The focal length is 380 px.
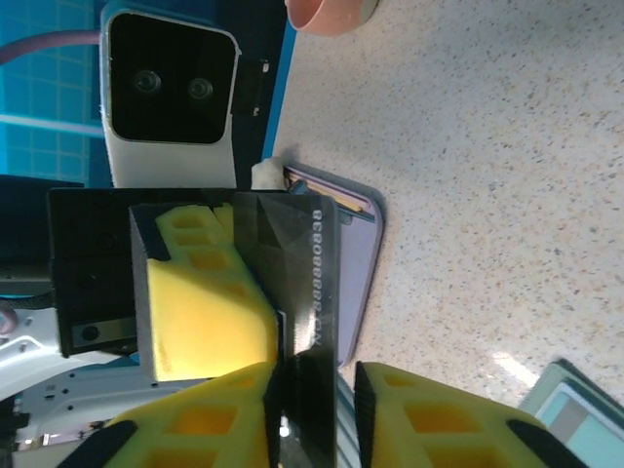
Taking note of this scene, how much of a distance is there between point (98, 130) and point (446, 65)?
553mm

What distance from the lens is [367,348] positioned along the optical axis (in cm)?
44.1

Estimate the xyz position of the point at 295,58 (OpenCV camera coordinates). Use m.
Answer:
(-0.029, -0.297, 0.628)

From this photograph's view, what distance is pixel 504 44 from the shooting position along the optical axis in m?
0.304

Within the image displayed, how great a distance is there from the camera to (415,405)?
0.068 metres

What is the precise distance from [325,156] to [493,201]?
276 mm

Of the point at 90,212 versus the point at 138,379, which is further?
the point at 138,379

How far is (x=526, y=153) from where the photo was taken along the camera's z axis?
0.285 meters

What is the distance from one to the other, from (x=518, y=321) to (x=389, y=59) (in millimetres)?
305

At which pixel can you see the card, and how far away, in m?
(297,263), 0.080 m

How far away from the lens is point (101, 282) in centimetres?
14.3

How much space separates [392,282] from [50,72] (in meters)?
0.589

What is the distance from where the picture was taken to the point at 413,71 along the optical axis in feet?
1.282

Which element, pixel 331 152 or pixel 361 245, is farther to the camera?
pixel 331 152

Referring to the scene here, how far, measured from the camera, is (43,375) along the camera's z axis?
0.293 meters

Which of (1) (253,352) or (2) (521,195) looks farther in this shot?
(2) (521,195)

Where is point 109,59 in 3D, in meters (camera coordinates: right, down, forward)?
(-0.067, -0.059, 0.125)

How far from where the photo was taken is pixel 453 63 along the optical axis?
1.136 feet
